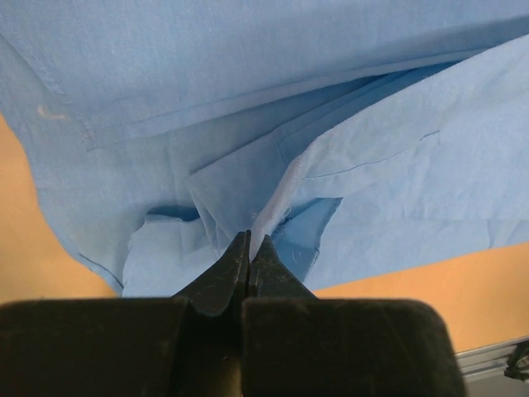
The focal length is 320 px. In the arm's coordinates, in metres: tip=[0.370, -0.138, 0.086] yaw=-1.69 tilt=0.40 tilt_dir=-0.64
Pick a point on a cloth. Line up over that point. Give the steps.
Cloth: pixel (180, 115)
Spot straight below the gripper: (240, 190)
Gap right in the image: about -0.028 m
Gap up in the image: about 0.046 m
Image right, in the arm's axes = (cos(yaw), sin(yaw)) = (cos(-1.69), sin(-1.69)) = (-0.119, -0.993)
Image up, in the arm's axes = (-sin(yaw), cos(yaw)) = (0.993, -0.119)
Move = gap right * image right + gap up * image up = -0.028 * (-0.119, -0.993) + 0.046 * (0.993, -0.119) = (0.049, 0.022) m
Goal = tip + move = (0.370, -0.138) + (0.049, 0.022) = (0.419, -0.116) m
Distance to move = sqrt(0.049^2 + 0.022^2) = 0.054 m
Lined up before the move (within 0.02 m)? 0.054 >= 0.02, so no
